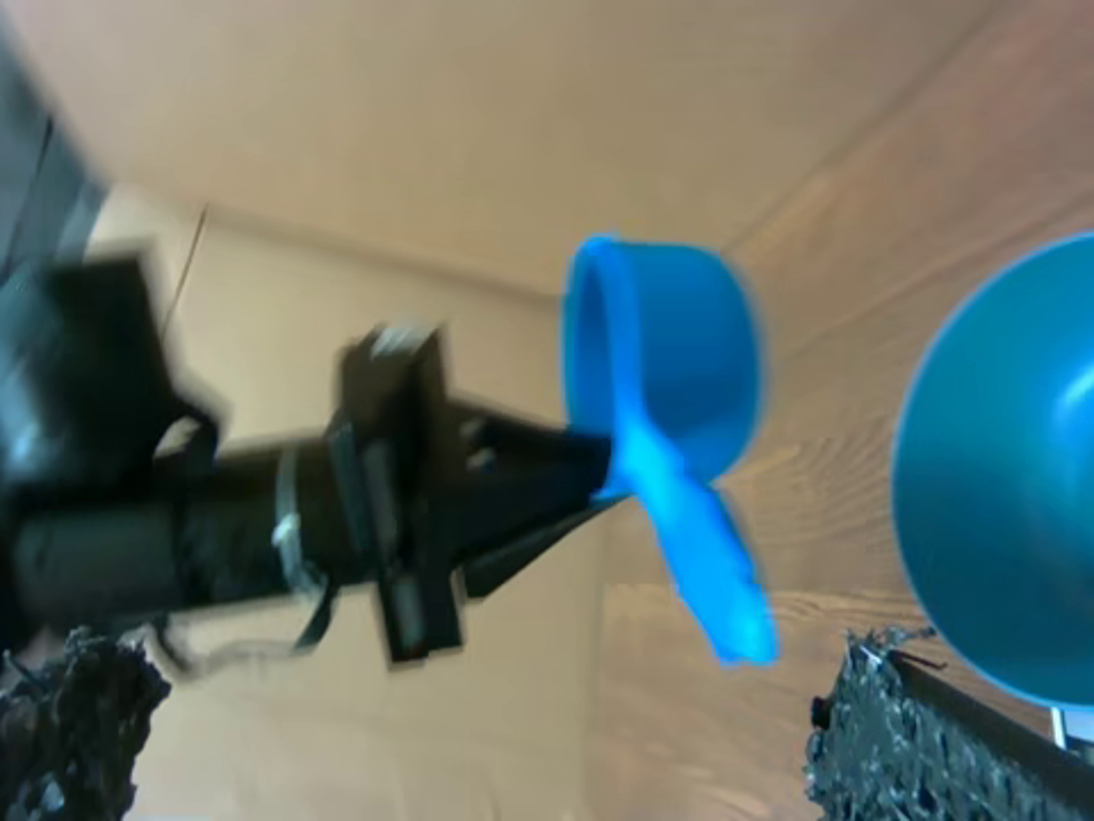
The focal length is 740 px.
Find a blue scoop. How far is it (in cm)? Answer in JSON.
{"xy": [662, 343], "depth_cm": 20.7}
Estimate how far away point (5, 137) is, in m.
2.50
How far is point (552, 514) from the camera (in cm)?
25.0
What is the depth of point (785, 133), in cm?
61.5
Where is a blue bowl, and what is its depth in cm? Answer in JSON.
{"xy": [1060, 464], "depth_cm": 32.6}
